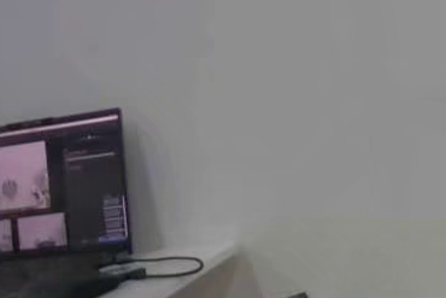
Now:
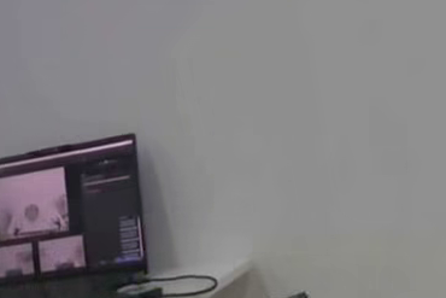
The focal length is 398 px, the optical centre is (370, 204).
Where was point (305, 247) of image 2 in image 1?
[295, 231]
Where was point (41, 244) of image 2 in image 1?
[20, 221]
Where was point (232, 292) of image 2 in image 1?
[219, 275]
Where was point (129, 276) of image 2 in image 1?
[112, 256]
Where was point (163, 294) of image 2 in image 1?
[146, 275]
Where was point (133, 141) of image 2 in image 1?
[118, 116]
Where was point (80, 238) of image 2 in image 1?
[61, 216]
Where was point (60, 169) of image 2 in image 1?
[41, 143]
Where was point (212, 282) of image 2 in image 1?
[198, 264]
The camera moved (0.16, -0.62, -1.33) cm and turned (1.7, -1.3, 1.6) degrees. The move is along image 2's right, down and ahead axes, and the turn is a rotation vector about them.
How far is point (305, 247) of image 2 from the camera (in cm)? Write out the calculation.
In image 1: (295, 231)
Lens distortion: small
With the camera's turn undone = (295, 231) rotated by (-1.7, 1.3, -1.6) degrees = (305, 245)
Parallax in y = 245 − 247 = -2 px, too small to triangulate
Estimated depth ≈ 69.9 cm
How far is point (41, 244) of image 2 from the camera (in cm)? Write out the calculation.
In image 1: (20, 221)
Lens distortion: too large to triangulate
Estimated depth ≈ 72.1 cm
